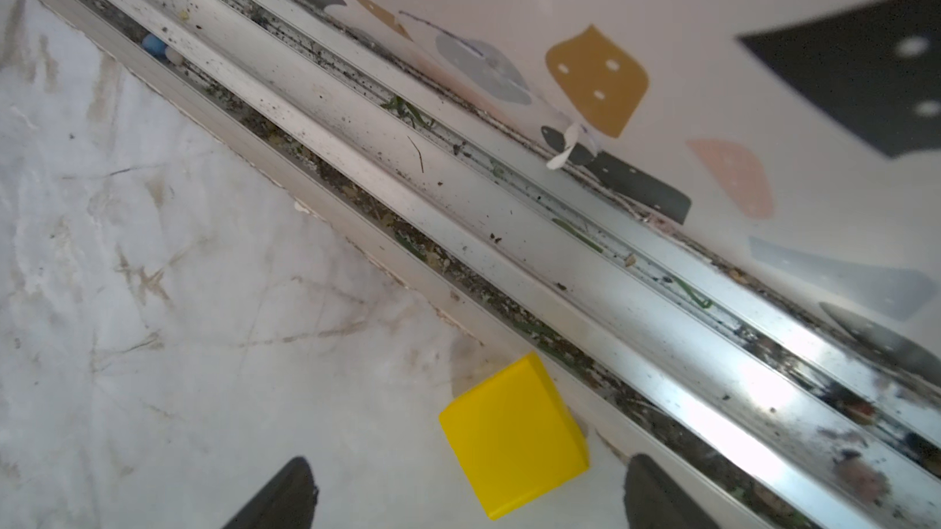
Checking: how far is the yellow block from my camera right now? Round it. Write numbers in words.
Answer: Four inches.
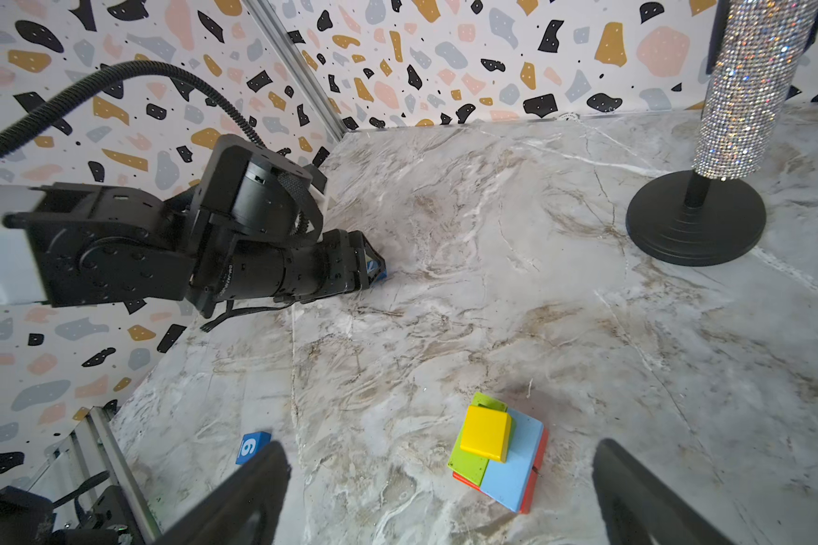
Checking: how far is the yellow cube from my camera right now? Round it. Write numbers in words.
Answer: Nine inches.
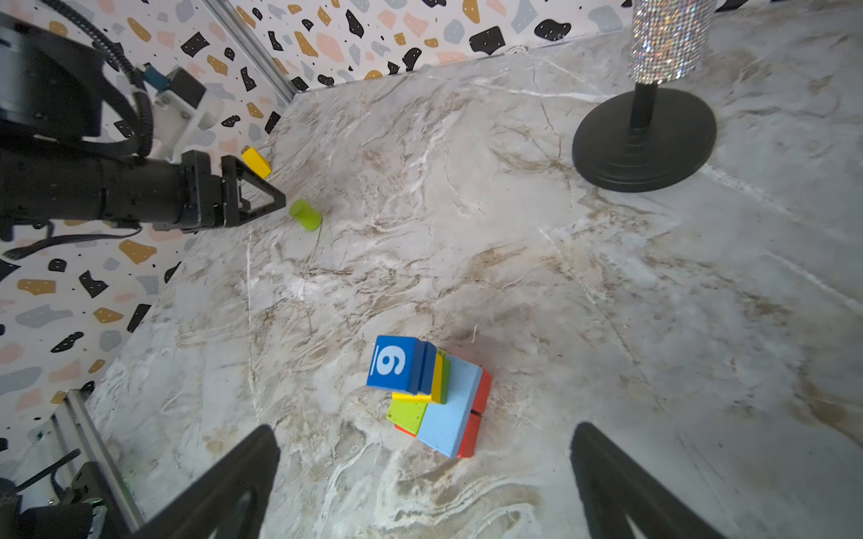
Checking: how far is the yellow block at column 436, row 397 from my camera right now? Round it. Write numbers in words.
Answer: Eight inches.
